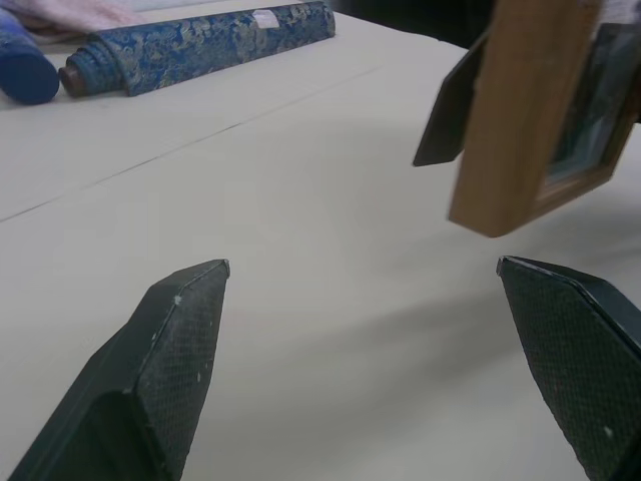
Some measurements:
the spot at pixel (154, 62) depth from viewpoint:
15 inches
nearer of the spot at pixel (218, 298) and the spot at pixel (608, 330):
the spot at pixel (608, 330)
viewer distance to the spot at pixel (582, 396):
3 inches
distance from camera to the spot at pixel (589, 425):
3 inches
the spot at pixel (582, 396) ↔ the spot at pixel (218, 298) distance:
3 inches
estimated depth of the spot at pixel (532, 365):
3 inches
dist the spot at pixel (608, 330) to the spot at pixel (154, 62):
17 inches
